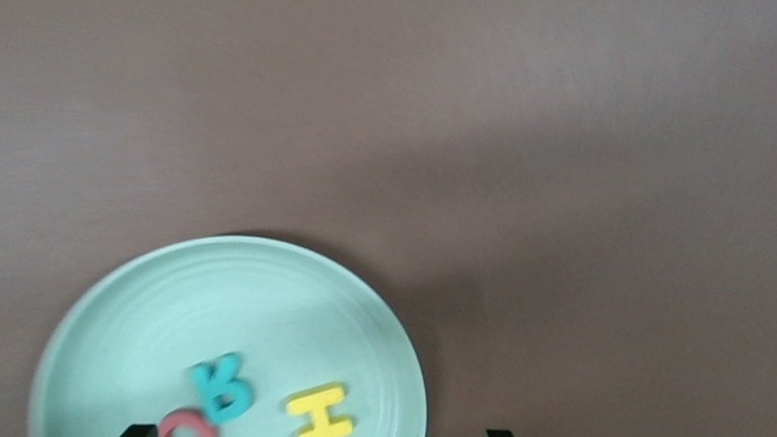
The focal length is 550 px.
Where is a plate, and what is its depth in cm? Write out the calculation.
Position in the image: (265, 305)
Edges: (30, 409), (426, 409)
Apparent size = 426 − 30 = 396 px
Actual size ≈ 20.0 cm
Distance from the camera = focal length × actual size ÷ apparent size = 550 × 20.0 ÷ 396 = 27.8 cm
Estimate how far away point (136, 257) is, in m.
0.293
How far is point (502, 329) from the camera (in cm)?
32.5
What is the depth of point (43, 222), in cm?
28.5
